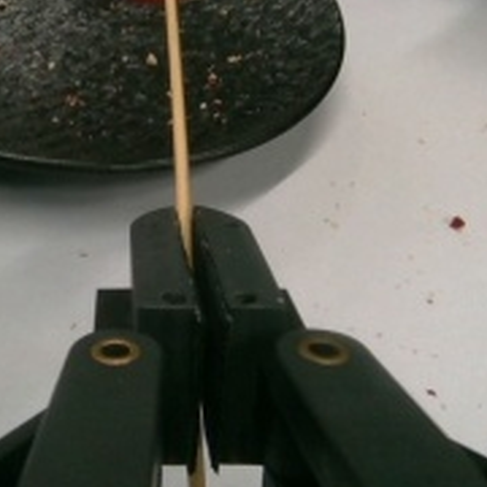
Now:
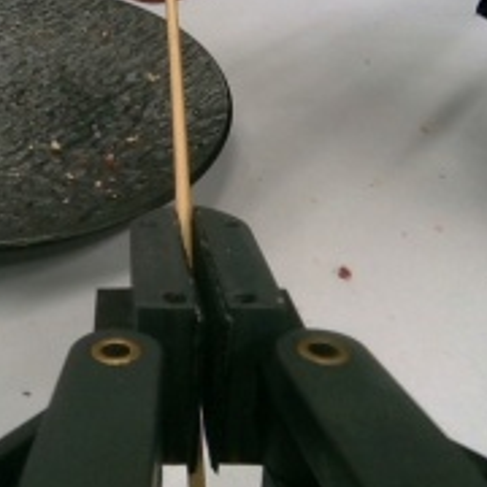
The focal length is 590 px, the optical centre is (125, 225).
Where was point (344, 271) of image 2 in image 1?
[457, 222]
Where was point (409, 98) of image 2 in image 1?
out of view
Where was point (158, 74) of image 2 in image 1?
out of view
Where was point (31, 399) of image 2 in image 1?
hidden
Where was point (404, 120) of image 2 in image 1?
out of view
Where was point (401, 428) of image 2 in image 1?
on the gripper
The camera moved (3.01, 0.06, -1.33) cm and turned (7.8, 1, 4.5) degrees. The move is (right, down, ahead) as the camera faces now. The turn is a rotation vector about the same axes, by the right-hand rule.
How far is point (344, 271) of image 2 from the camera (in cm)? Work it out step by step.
Same point in image 1: (457, 222)
Lens distortion: small
Corrected for the turn = (457, 222) rotated by (-7.8, -1, -4.5) degrees = (447, 277)
Shift in x = 447 - 344 = 103 px
Pixels from centre = 447 - 125 = 322 px
Depth = (focal length * move right - pixels from centre * move ahead) / shift = (590 * 3.01 - 322 * (-1.33)) / 103 = (1775.9 - (-428.26)) / 103 = 2204.16 / 103 = 21.4 cm
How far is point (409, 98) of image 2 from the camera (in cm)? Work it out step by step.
Same point in image 1: out of view, so can't triangulate
Estimated depth ~ 31.0 cm
